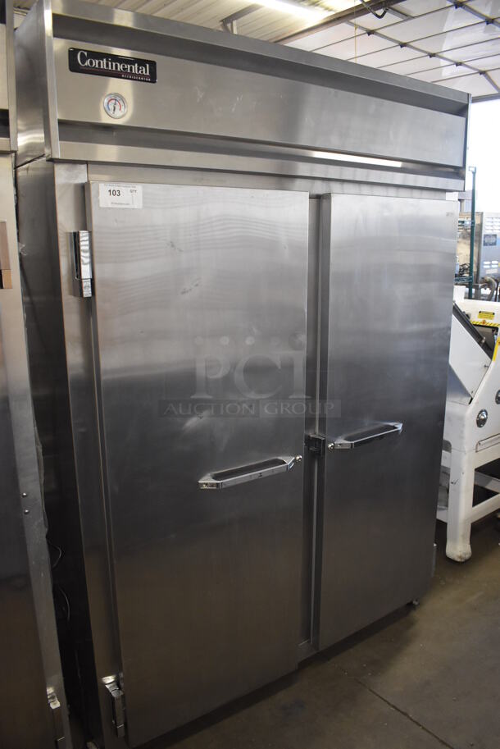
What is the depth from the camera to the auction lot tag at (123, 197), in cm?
128.0
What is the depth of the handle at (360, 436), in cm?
184.7
